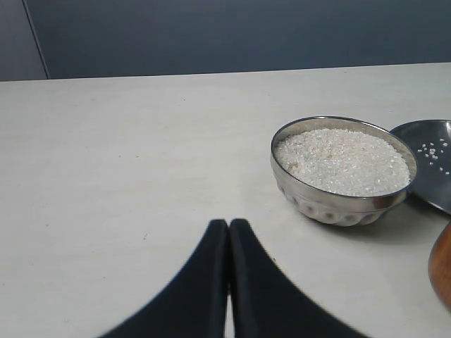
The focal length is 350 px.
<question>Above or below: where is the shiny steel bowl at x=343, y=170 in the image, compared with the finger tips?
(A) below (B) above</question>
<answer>B</answer>
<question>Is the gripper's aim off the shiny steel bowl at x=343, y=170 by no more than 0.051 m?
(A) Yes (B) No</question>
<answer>B</answer>
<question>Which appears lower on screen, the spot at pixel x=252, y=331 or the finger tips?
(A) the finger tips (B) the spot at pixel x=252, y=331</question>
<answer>B</answer>
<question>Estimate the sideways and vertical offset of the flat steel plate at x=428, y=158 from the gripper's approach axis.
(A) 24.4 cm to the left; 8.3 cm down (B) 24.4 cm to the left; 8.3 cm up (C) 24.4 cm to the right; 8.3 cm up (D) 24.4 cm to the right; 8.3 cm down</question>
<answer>D</answer>
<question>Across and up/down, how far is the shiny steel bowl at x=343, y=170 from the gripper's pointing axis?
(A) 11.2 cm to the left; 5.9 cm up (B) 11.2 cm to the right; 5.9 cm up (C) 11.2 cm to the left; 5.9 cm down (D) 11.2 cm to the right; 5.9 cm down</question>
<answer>D</answer>
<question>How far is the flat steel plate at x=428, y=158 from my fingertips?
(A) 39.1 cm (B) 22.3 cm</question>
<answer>A</answer>
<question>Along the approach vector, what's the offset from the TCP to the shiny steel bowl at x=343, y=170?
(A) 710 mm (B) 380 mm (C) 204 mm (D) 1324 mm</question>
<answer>C</answer>
